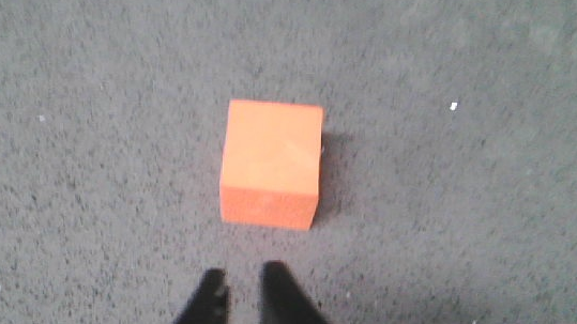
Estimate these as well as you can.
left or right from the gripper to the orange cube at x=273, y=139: Right
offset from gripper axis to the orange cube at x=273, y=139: Right 0.6 in, down 1.1 in
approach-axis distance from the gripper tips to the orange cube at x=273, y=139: 8.1 in
